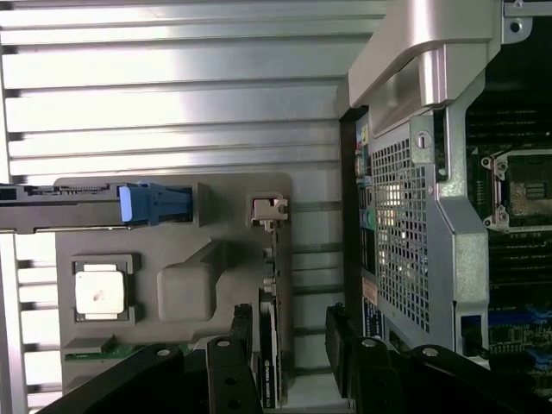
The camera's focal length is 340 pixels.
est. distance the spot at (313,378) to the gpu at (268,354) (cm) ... 11.1
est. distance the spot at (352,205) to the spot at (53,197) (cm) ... 22.7
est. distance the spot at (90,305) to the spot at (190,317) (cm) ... 17.1
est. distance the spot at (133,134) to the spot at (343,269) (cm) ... 23.3
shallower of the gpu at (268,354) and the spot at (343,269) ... gpu at (268,354)
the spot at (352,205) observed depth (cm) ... 30.6
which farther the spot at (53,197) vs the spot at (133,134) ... spot at (133,134)
